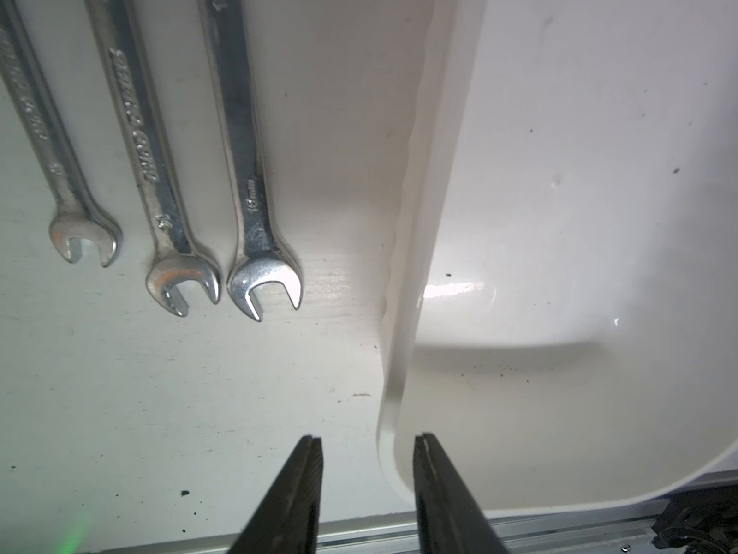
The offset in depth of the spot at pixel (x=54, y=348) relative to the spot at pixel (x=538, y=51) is 3.1 cm.
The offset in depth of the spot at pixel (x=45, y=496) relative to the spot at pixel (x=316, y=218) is 5.2 cm.
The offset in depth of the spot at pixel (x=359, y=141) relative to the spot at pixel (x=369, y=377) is -5.3 cm.
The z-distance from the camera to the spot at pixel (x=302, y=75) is 11.4 cm.
